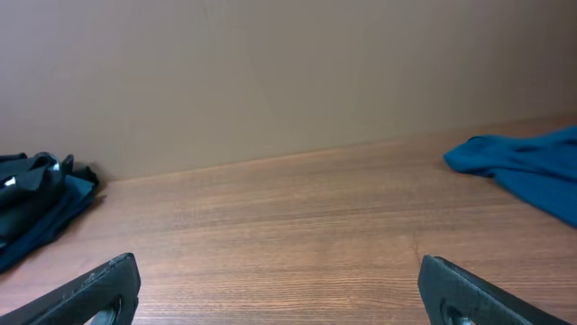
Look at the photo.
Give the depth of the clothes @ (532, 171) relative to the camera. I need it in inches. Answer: about 15.3 in
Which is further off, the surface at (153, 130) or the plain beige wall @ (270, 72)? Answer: the surface at (153, 130)
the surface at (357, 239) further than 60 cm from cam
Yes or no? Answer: no
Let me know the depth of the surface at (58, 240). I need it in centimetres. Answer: about 53.4 cm
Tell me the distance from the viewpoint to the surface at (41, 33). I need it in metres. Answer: about 0.574 m
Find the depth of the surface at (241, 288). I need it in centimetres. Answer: about 33.7 cm
